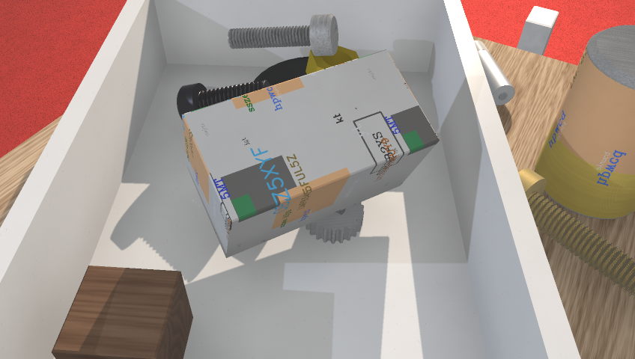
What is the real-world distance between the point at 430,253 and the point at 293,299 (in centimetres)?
9.3

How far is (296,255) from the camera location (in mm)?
341

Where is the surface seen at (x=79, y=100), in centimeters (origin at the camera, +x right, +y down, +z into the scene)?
(-14.5, -4.8, 33.0)

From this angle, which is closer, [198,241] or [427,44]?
[198,241]

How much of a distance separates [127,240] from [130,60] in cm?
13.4

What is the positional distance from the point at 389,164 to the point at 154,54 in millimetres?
248

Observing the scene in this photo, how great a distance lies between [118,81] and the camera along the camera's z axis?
37.0 cm

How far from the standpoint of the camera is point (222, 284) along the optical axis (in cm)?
32.5

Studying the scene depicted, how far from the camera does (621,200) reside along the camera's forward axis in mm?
354

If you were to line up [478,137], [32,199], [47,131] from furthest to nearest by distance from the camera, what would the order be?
[47,131], [478,137], [32,199]

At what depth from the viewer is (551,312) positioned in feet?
0.769

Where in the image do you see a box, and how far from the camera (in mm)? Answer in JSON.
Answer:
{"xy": [304, 149], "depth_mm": 283}

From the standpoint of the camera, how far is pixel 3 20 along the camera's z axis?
7.060 feet

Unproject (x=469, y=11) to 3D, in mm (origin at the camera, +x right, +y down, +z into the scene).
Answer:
(641, -711, 2293)

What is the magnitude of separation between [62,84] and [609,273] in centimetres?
190.5

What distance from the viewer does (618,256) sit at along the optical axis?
31.8cm

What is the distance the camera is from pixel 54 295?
0.288 m

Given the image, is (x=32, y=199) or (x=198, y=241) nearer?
(x=32, y=199)
